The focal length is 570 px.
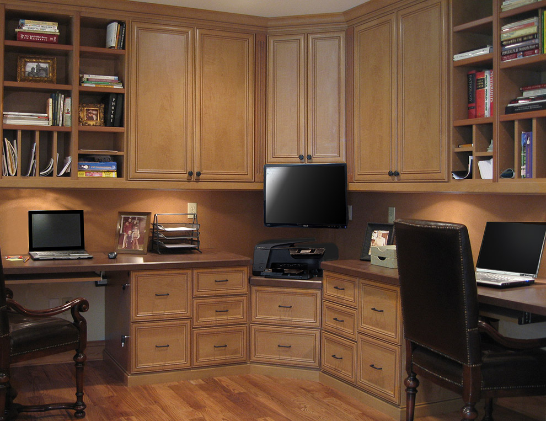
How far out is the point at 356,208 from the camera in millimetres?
4203

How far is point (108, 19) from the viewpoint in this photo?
3627 mm

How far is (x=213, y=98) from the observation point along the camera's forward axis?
383 centimetres

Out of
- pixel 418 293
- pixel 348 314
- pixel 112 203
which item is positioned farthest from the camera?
pixel 112 203

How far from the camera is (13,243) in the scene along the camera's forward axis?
373cm

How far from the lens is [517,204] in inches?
120

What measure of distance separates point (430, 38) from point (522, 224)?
112 cm

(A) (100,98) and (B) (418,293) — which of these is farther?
(A) (100,98)

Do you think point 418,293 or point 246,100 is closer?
point 418,293

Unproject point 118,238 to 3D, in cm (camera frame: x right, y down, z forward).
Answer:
(-104, 19, 386)

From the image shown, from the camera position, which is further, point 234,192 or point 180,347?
point 234,192

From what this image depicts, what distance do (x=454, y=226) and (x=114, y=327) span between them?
7.93 feet

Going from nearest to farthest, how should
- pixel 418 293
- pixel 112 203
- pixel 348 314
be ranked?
pixel 418 293, pixel 348 314, pixel 112 203

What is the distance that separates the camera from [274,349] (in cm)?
370

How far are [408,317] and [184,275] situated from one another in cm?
150

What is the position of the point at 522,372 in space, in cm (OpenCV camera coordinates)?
(101, 66, 233)

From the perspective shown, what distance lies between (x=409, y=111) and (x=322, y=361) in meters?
1.61

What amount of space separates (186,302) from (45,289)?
1.05m

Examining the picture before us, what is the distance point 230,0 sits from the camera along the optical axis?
359 cm

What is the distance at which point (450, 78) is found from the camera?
10.0 feet

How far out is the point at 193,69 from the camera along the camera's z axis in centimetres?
377

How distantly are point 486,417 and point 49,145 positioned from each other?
3.07 m

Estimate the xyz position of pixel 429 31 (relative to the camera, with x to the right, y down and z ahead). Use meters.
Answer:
(0.86, -0.99, 3.16)
